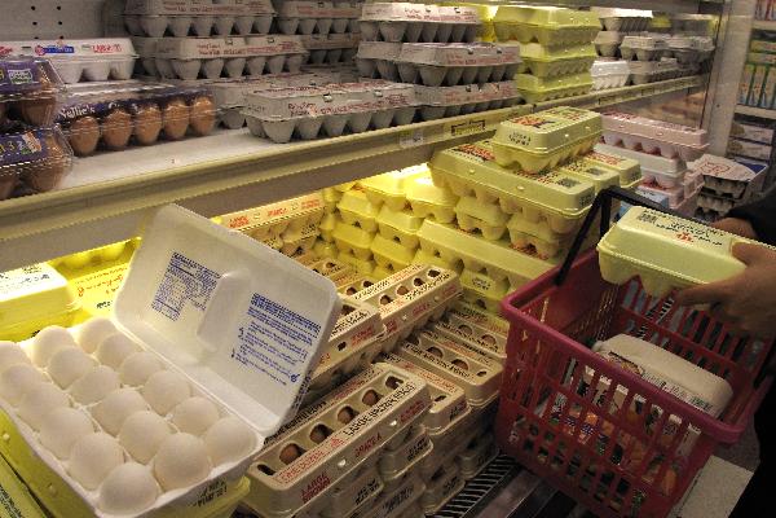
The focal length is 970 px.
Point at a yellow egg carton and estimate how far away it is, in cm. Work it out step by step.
Pixel: (666, 251)
Opposite edges: (598, 247), (775, 249)
Size in the image = √((775 − 598)² + (249 − 247)²) = 177 px
Actual size ≈ 18.6 cm
Depth = focal length × actual size / size in the image = 970 × 18.6 / 177 = 101.9 cm
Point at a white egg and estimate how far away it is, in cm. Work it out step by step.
Pixel: (128, 490)
Opposite edges: (98, 503), (154, 479)
Size in the image = √((154 − 98)² + (503 − 479)²) = 61 px
Actual size ≈ 4.8 cm
Depth = focal length × actual size / size in the image = 970 × 4.8 / 61 = 76.3 cm
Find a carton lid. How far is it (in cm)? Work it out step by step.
Pixel: (228, 314)
Opposite edges: (142, 244), (308, 378)
Size in the image = √((308 − 142)² + (378 − 244)²) = 213 px
Actual size ≈ 20.0 cm
Depth = focal length × actual size / size in the image = 970 × 20.0 / 213 = 91.1 cm
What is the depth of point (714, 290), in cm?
95.0
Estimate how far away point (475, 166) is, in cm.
129.5
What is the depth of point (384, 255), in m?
1.421
